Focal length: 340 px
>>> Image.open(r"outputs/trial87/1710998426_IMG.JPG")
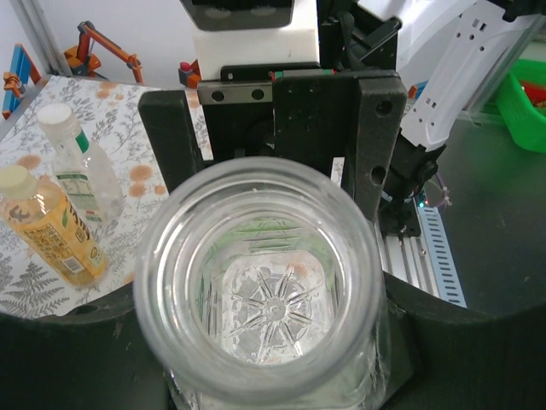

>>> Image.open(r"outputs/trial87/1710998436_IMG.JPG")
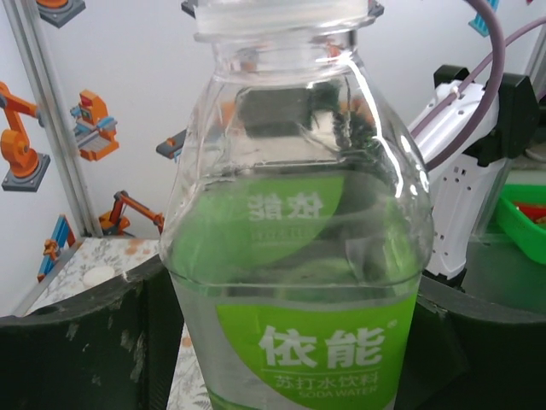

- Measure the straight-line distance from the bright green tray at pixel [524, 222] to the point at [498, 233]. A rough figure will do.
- 10 centimeters
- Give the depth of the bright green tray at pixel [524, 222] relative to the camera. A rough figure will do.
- 76 centimeters
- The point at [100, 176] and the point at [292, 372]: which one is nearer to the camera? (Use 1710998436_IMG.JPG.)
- The point at [292, 372]
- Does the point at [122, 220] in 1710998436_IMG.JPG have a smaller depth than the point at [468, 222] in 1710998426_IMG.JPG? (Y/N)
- N
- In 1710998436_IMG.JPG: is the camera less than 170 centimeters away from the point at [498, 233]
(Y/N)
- Y
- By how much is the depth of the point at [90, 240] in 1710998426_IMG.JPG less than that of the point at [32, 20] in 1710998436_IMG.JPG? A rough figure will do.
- 21 centimeters
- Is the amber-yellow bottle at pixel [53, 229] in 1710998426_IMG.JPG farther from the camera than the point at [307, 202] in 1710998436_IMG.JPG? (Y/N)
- Y
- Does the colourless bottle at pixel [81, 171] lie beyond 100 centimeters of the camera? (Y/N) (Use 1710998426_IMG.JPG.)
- N
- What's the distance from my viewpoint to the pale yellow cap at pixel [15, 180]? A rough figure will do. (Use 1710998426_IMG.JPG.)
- 32 centimeters
